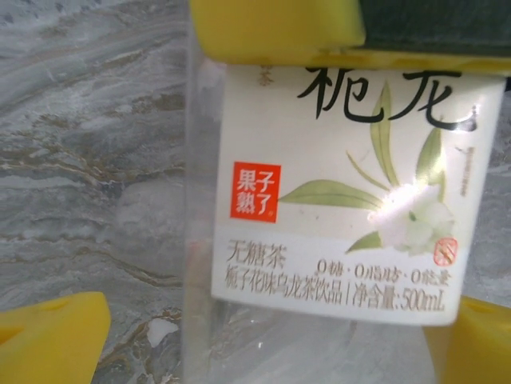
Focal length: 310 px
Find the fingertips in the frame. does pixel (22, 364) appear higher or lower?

lower

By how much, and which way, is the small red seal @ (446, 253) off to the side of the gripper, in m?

right by 0.039 m

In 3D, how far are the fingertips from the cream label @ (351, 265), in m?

0.037 m

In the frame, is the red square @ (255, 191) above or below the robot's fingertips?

above

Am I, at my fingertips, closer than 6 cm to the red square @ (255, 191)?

yes

